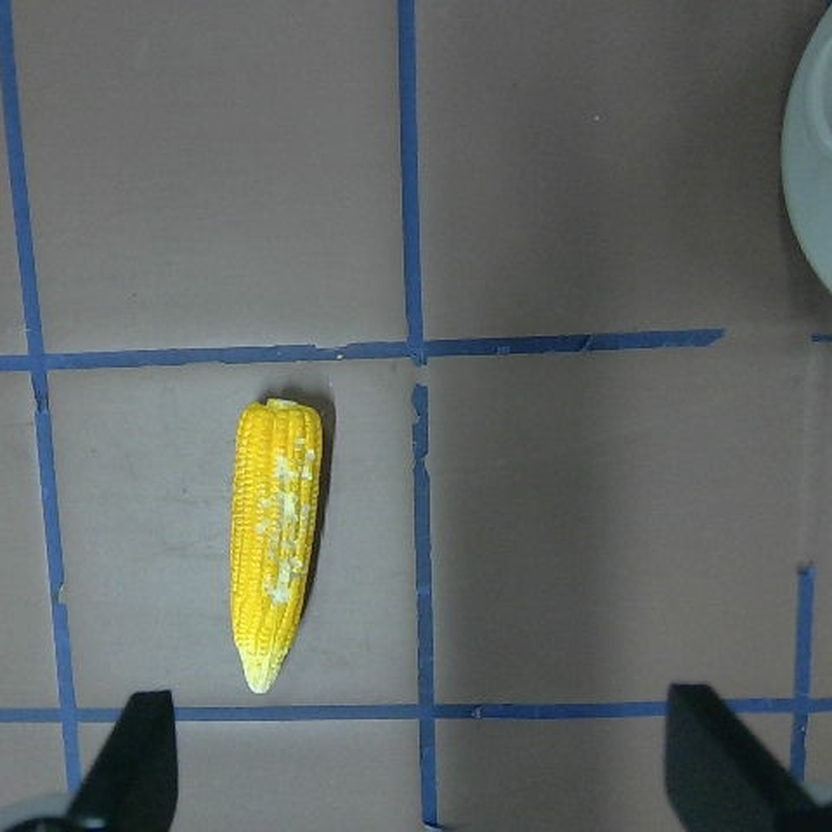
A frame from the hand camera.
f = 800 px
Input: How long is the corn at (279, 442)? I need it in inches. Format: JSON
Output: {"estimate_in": 7}
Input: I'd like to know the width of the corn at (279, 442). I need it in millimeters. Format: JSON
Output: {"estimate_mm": 47}
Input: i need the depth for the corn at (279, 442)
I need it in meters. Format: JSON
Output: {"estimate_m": 0.46}
